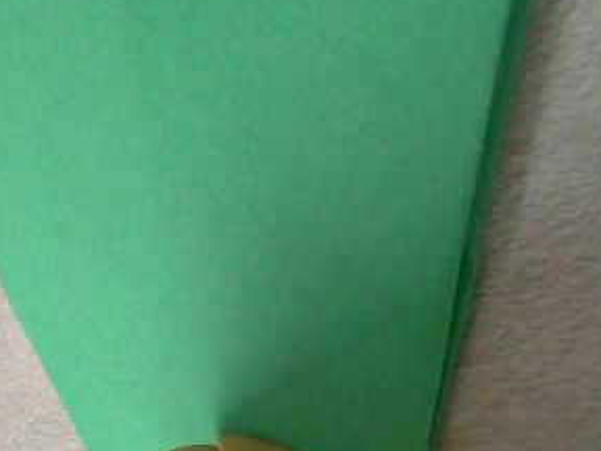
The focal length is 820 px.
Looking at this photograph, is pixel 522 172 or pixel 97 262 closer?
pixel 522 172

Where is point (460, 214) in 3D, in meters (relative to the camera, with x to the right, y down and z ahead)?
(0.012, -0.001, 0.065)

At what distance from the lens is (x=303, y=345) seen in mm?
80

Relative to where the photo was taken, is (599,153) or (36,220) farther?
(36,220)

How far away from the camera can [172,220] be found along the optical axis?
0.287ft

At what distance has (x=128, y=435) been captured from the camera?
0.108m

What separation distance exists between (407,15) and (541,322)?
0.025 meters

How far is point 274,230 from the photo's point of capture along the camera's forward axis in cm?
7.8

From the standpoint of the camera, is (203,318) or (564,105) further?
(203,318)

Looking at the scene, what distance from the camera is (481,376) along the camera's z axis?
0.070 m

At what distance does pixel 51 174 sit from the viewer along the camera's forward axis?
0.100 meters

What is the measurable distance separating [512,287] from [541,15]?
0.068ft

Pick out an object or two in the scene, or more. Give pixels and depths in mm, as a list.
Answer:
- paper (226, 1): 72 mm

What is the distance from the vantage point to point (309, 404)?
0.272 feet

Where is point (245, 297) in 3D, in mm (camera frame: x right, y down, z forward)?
(-6, 7, 84)

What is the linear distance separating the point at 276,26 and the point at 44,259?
5.4 cm

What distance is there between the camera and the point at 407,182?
6.7 centimetres
